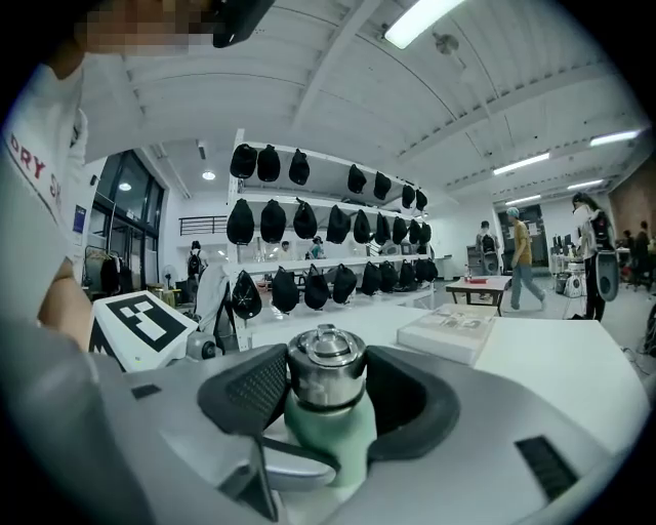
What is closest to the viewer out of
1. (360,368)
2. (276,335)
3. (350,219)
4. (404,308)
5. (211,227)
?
(360,368)

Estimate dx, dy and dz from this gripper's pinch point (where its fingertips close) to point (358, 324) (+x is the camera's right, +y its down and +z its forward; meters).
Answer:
(0.108, 0.133, 0.387)

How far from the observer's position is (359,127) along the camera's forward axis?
170.1 cm

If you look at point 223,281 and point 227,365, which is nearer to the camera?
point 227,365

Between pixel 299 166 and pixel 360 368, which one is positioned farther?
pixel 299 166

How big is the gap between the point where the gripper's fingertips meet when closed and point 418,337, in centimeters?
27.0

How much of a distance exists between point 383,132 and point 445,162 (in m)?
1.632

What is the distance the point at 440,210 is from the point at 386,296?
484.4cm

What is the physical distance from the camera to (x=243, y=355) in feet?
0.265

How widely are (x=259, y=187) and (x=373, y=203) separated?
4.644 feet

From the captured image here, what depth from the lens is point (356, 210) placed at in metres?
1.159

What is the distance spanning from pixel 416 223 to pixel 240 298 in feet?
5.462

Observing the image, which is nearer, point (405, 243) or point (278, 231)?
point (278, 231)

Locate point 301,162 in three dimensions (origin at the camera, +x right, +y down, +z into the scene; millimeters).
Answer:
(-172, -698, 894)

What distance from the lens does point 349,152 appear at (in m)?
2.133

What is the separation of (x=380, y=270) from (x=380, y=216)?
45.0cm

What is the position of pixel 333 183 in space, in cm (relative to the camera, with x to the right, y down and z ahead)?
(5.7, -86.4, 144.4)

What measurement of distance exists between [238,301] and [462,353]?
0.863 metres

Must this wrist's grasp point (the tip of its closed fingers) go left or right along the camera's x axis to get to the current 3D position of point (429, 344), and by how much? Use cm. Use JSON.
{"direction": "right", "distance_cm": 20.5}

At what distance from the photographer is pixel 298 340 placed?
0.342 feet

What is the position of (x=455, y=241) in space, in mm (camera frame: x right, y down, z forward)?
(4029, -857, 4041)

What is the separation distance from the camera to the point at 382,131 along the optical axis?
5.803 ft

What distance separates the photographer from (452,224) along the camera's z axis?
405.5 centimetres

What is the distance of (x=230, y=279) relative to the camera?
74.2cm

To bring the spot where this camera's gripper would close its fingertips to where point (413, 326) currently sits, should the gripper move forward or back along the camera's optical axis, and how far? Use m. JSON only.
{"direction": "forward", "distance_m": 0.216}

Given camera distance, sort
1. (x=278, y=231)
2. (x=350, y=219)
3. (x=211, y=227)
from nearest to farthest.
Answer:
1. (x=278, y=231)
2. (x=350, y=219)
3. (x=211, y=227)

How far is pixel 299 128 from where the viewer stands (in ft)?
5.270
